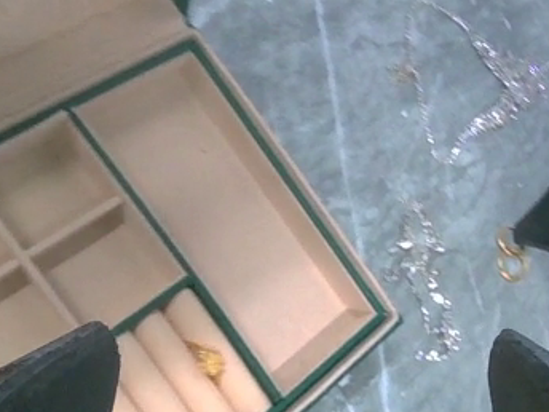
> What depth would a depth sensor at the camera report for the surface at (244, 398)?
284 millimeters.
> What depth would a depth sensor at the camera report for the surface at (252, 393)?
286 millimeters.
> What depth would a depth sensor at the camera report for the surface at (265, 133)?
319 millimeters.
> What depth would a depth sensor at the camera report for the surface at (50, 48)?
294 millimeters.
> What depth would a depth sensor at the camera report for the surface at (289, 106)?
404 millimeters.
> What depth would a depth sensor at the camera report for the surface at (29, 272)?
268 millimeters.
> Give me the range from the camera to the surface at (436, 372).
389 millimeters.
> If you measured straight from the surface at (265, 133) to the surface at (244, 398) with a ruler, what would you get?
119 millimeters.
